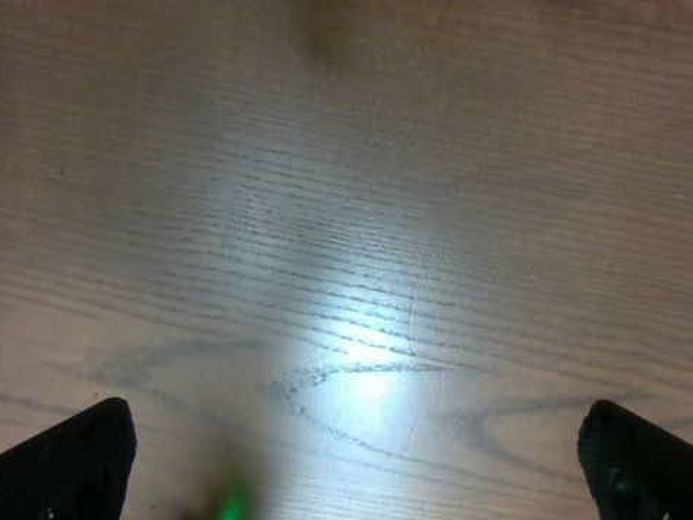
In camera coordinates, the spot at x=123, y=161 has a depth of 219 mm.
Checking the spot at x=227, y=80 against the spot at x=477, y=448, the farther from the camera turns out to be the spot at x=477, y=448.
The spot at x=477, y=448 lies at a distance from the spot at x=586, y=100 of about 207 mm.
